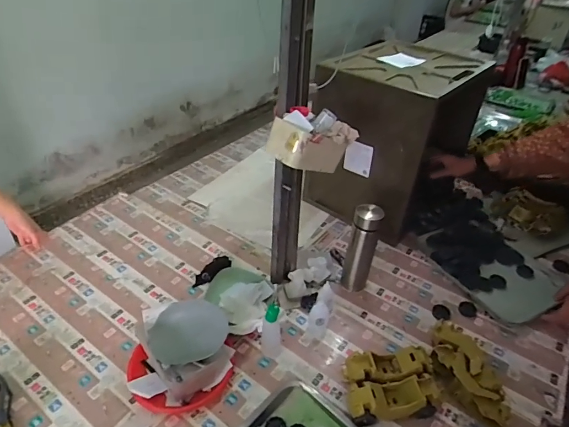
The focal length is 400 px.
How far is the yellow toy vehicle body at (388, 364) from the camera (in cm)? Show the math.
Endpoints: (343, 370), (431, 360)
Physical size ≈ 17.3 cm
Size in pixels = √((431 − 343)² + (370 − 360)²) = 89 px
Depth = focal length × physical size ÷ size in pixels = 400 × 17.3 ÷ 89 = 77.8 cm
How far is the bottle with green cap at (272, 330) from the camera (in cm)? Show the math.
Endpoints: (271, 303), (274, 359)
Physical size ≈ 11.2 cm
Size in pixels = √((274 − 271)² + (359 − 303)²) = 56 px
Depth = focal length × physical size ÷ size in pixels = 400 × 11.2 ÷ 56 = 80.0 cm
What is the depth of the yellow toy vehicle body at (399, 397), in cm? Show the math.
Endpoints: (347, 405), (440, 393)
Physical size ≈ 17.2 cm
Size in pixels = √((440 − 347)² + (405 − 393)²) = 94 px
Depth = focal length × physical size ÷ size in pixels = 400 × 17.2 ÷ 94 = 73.2 cm
